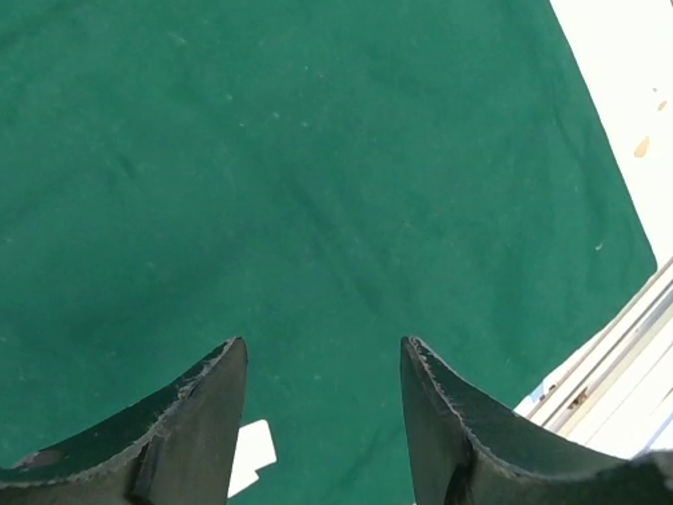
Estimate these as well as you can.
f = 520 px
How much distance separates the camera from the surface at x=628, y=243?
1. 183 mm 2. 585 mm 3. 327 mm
3
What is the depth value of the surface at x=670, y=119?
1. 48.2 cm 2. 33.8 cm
2
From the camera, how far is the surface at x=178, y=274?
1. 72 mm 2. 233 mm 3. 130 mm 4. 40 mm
2
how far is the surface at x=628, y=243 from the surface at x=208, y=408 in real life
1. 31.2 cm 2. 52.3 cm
1
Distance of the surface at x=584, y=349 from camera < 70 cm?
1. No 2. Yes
2
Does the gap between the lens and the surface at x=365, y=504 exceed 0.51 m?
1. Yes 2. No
2
